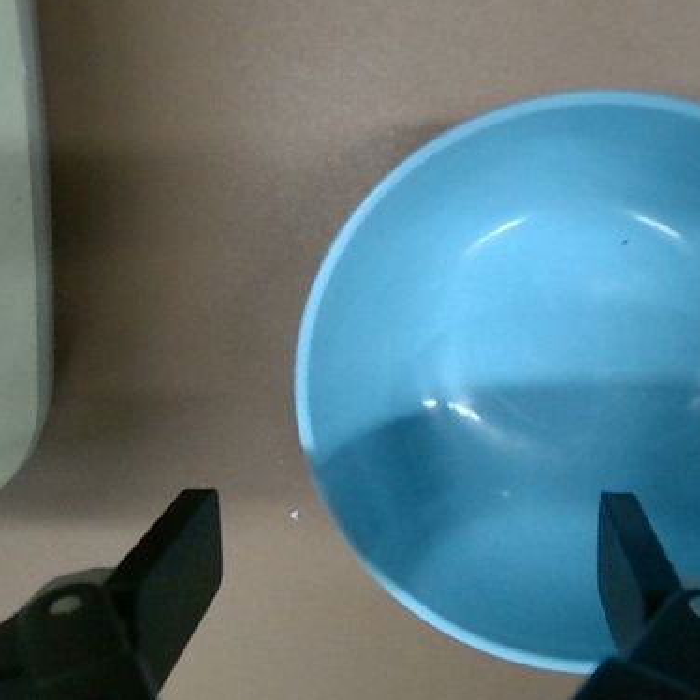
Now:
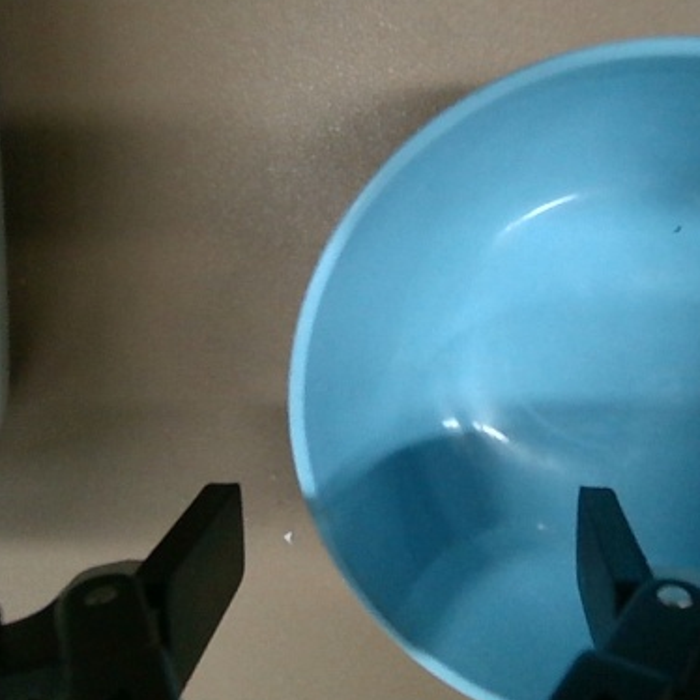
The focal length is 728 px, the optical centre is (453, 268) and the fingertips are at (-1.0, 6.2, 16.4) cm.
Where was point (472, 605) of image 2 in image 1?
[448, 557]
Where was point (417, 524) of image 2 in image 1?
[401, 489]
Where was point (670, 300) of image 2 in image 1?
[620, 303]
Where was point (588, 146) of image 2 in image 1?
[548, 174]
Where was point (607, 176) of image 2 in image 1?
[564, 198]
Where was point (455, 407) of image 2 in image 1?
[437, 394]
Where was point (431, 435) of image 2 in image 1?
[416, 420]
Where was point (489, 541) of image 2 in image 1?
[463, 505]
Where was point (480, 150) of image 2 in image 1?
[452, 179]
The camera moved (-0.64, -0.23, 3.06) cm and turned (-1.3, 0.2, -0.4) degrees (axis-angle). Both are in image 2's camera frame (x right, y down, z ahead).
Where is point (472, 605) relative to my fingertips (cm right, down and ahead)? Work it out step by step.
In image 1: (448, 557)
Lens distortion: small
With the camera's turn undone = (448, 557) rotated by (1.3, -0.2, 0.4) degrees = (444, 538)
Disparity in y = 538 - 605 = -67 px
Pixels from centre = 538 - 268 = 270 px
Depth = (focal length × move down - pixels from centre × move ahead) / disparity = (728 × (-0.23) - 270 × 3.06) / (-67) = (-167.44 - 826.2) / (-67) = -993.64 / (-67) = 14.8 cm
Right of the camera = (x - centre x) × depth / focal length = (472 - 453) × 14.8 / 728 = 0.4 cm
Down from the camera = (y - centre y) × depth / focal length = (605 - 268) × 14.8 / 728 = 6.9 cm
From the fingertips = (right, down, depth) - fingertips = (0.4, 6.9, 14.8) - (-1.0, 6.2, 16.4) = (1.4, 0.7, -1.6) cm
Between the fingers? yes
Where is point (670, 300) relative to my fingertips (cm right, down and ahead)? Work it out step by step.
In image 1: (620, 303)
Lens distortion: small
With the camera's turn undone = (620, 303) rotated by (1.3, -0.2, 0.4) degrees = (617, 288)
Disparity in x = 617 - 670 = -53 px
Pixels from centre = 617 - 453 = 164 px
Depth = (focal length × move right - pixels from centre × move ahead) / disparity = (728 × (-0.64) - 164 × 3.06) / (-53) = (-465.92 - 501.84) / (-53) = -967.76 / (-53) = 18.3 cm
Right of the camera = (x - centre x) × depth / focal length = (670 - 453) × 18.3 / 728 = 5.5 cm
Down from the camera = (y - centre y) × depth / focal length = (300 - 268) × 18.3 / 728 = 0.8 cm
From the fingertips = (right, down, depth) - fingertips = (5.5, 0.8, 18.3) - (-1.0, 6.2, 16.4) = (6.5, -5.4, 1.9) cm
Between the fingers? no
